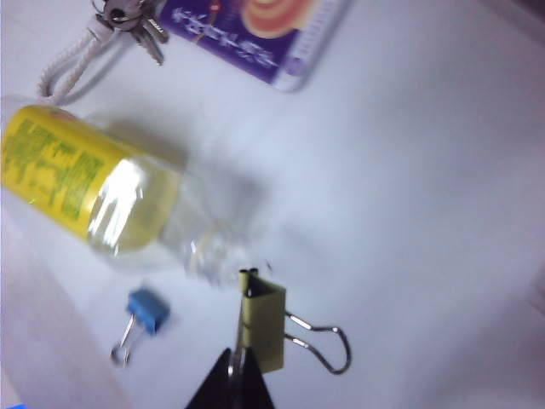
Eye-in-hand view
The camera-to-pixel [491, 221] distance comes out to 18 cm.
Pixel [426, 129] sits 20 cm from the camera.
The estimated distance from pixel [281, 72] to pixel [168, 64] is 8 cm.
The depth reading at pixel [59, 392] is 33 cm.
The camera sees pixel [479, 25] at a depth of 20 cm.
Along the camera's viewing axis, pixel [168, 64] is 26 cm out.
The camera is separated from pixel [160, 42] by 26 cm.
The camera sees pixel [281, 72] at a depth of 23 cm.
